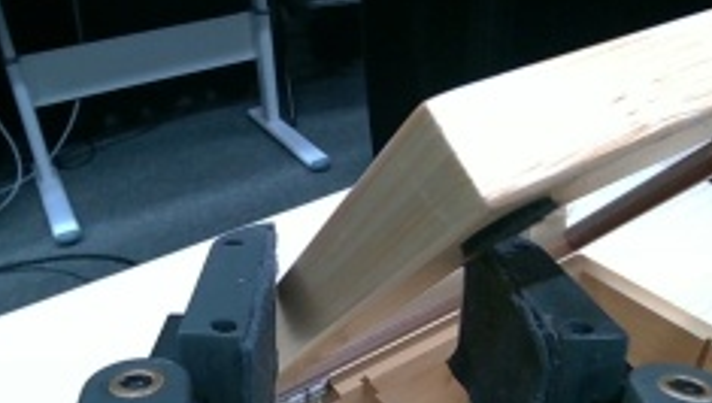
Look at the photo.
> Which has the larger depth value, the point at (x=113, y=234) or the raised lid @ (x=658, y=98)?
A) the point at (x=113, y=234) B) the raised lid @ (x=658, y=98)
A
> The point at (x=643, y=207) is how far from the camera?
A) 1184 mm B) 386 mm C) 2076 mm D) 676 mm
B
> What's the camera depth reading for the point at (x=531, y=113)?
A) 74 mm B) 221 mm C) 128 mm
A
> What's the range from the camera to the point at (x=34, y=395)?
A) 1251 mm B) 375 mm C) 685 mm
B
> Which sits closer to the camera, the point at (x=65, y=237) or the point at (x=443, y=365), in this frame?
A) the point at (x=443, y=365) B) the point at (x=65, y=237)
A
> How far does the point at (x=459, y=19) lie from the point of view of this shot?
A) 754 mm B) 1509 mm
B
